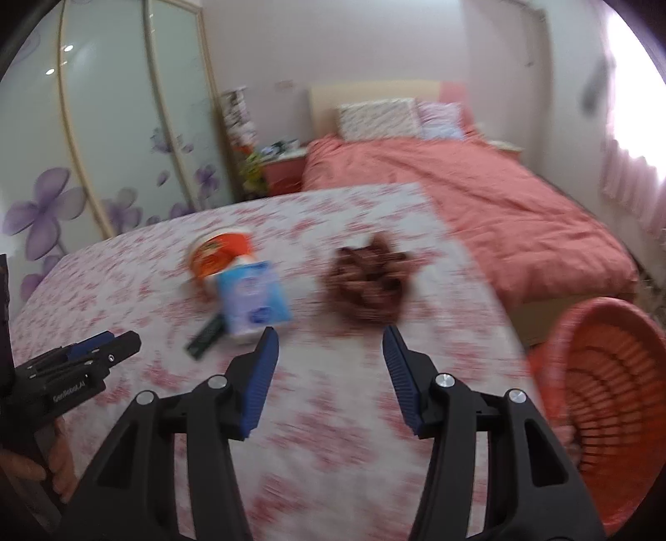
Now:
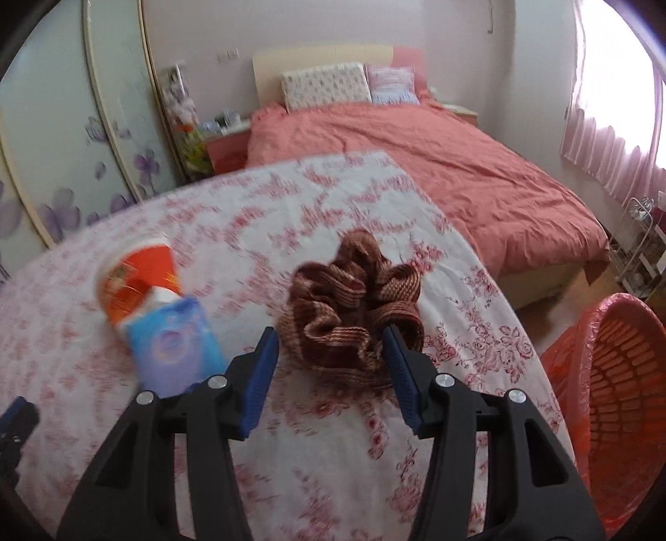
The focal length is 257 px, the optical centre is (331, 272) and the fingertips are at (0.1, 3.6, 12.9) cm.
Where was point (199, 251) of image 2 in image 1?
[267, 243]
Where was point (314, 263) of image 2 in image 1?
[348, 247]
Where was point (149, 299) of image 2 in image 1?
[234, 263]
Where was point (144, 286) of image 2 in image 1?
[231, 255]
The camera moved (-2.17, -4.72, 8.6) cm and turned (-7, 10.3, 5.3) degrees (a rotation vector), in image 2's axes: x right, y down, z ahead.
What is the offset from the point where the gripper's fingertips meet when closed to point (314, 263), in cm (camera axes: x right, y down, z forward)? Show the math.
Match in image 1: (348, 247)
Lens distortion: small
Corrected for the turn = (348, 247) rotated by (7, -10.3, -5.3) degrees = (298, 215)
Shift in y = 215 - 263 = -48 px
Pixels from centre = 215 - 272 = -57 px
Depth = (focal length · move down - pixels from centre · move ahead) / shift = (257 · (-4.72) - (-57) · 8.6) / (-48) = (-1213.04 - (-490.2)) / (-48) = -722.84 / (-48) = 15.1 cm
Right of the camera = (x - centre x) · depth / focal length = (314 - 331) · 15.1 / 257 = -1.0 cm
Down from the camera = (y - centre y) · depth / focal length = (263 - 272) · 15.1 / 257 = -0.5 cm
From the fingertips = (right, down, depth) - fingertips = (-1.0, -0.5, 15.1) - (0.1, 3.6, 12.9) = (-1.1, -4.1, 2.2) cm
Is that point where the fingertips would close? no
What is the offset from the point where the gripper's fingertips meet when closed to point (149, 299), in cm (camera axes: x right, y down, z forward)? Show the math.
Match in image 1: (234, 263)
Lens distortion: too large to triangulate
Estimated depth ≈ 14.5 cm
Right of the camera ≈ -12.7 cm
Down from the camera ≈ 1.9 cm
From the fingertips = (right, down, depth) - fingertips = (-12.7, 1.9, 14.5) - (0.1, 3.6, 12.9) = (-12.8, -1.7, 1.6) cm
Is that point where the fingertips would close? no
